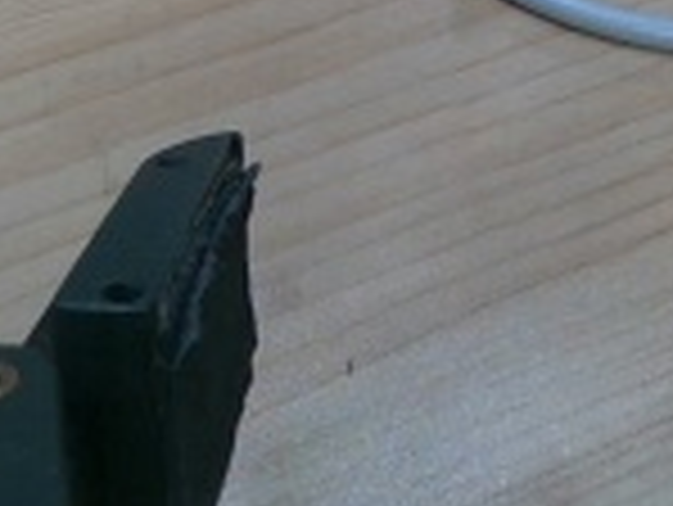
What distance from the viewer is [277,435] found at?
0.479 feet

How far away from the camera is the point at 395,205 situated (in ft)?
0.54

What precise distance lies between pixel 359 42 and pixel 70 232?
6.2cm

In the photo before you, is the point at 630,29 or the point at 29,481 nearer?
the point at 29,481

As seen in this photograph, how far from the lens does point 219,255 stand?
8.6 centimetres

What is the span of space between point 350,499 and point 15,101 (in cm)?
9.2

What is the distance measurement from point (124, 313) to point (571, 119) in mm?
118

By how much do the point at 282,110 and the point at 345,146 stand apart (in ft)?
0.04

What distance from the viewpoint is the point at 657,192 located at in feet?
0.54

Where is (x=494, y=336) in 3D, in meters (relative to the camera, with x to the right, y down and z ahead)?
(0.024, 0.013, 0.152)

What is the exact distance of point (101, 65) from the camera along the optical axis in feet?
0.58

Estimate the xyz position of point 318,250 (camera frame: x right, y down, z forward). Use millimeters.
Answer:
(-3, -1, 160)

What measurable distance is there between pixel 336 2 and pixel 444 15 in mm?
21

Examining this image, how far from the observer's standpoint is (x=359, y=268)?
158 mm

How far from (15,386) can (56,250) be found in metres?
0.10

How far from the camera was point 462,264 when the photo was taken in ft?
0.52

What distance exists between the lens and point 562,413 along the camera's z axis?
0.15 meters

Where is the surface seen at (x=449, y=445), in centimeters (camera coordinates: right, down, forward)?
(1.6, 2.7, 14.4)

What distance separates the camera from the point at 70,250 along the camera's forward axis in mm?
161
